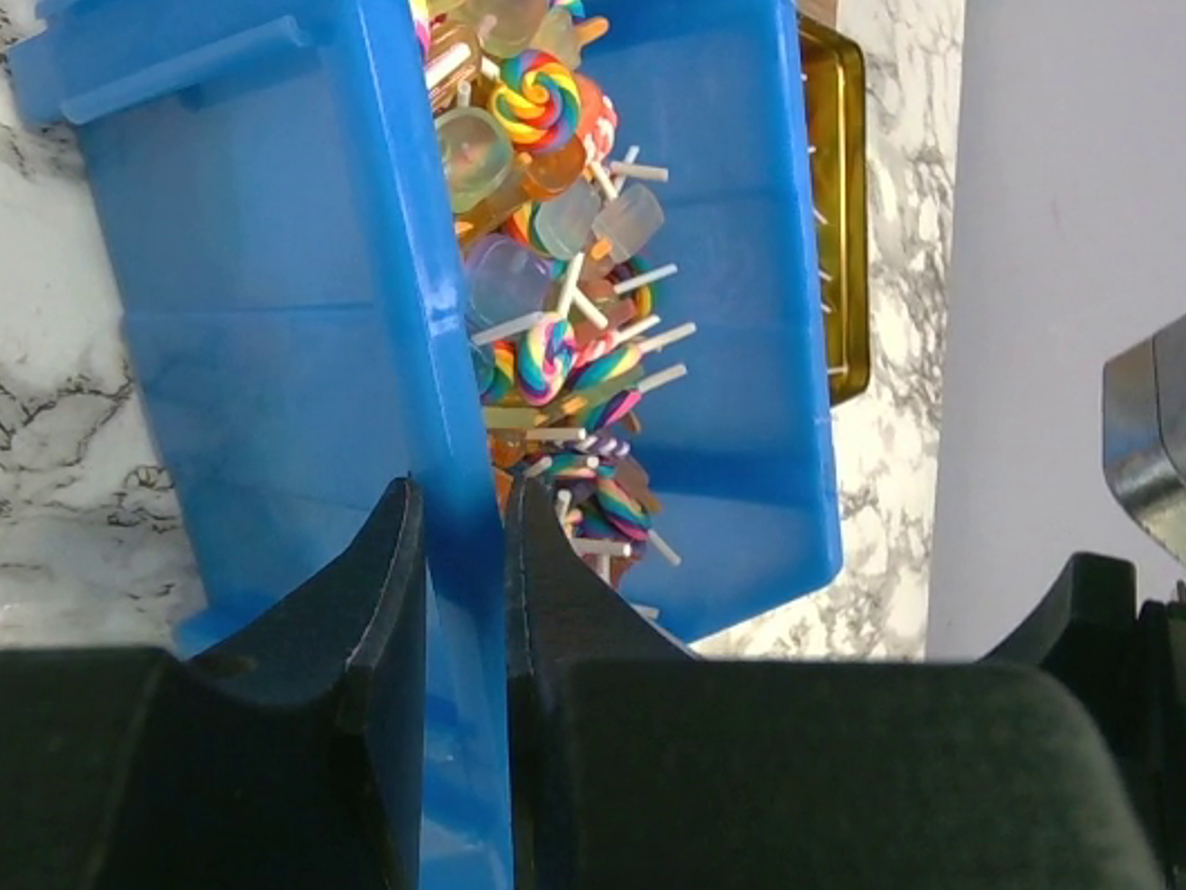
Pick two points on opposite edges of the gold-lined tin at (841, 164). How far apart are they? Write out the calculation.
Real span ≈ 17.5 cm
Edges: (830, 30), (860, 392)
Span in the image = sqrt((860 - 830)^2 + (392 - 30)^2) = 363 px
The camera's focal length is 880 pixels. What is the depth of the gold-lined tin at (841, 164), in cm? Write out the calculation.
Distance = focal length * real span / span in the image = 880 * 17.5 / 363 = 42.4 cm
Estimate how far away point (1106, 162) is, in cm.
71.6
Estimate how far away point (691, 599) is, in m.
0.288
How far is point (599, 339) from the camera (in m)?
0.244
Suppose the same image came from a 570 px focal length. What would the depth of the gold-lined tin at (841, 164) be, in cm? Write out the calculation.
Distance = focal length * real span / span in the image = 570 * 17.5 / 363 = 27.5 cm
